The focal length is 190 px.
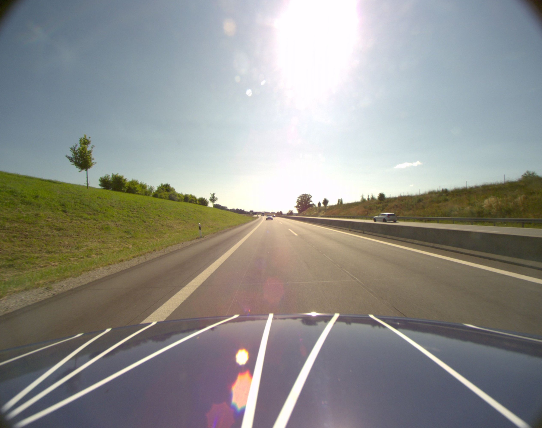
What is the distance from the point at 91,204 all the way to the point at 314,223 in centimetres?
2432

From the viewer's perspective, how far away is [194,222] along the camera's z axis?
2565 cm

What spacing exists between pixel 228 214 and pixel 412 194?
45437 mm

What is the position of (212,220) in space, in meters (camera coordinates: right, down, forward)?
(-10.17, 1.20, 33.63)

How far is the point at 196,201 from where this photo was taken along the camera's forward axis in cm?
4925

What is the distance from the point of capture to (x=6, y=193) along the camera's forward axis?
982 centimetres

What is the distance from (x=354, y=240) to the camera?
1098 centimetres

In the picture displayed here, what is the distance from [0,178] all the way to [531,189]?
48.0m

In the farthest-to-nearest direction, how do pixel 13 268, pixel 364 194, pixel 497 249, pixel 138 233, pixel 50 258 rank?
pixel 364 194 > pixel 138 233 > pixel 50 258 > pixel 13 268 > pixel 497 249

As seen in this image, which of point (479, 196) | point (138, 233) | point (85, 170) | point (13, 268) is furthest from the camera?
point (479, 196)

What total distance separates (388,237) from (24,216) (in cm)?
1810

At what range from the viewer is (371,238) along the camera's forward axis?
38.0 ft

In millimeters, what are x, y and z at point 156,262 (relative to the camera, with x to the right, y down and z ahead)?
(-4296, 1823, 7286)

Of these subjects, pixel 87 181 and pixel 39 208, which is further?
pixel 87 181

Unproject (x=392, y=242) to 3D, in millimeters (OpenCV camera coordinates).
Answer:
(6233, 1467, 9926)

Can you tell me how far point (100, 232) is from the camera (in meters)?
11.6

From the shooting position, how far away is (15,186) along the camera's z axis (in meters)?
11.2

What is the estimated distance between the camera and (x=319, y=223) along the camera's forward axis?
25.9m

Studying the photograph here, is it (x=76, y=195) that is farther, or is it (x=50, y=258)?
(x=76, y=195)

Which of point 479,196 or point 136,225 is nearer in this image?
point 136,225

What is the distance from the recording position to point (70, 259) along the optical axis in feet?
27.0

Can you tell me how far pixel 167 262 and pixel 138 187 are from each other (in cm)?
2697

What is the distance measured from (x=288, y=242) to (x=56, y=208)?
1326cm
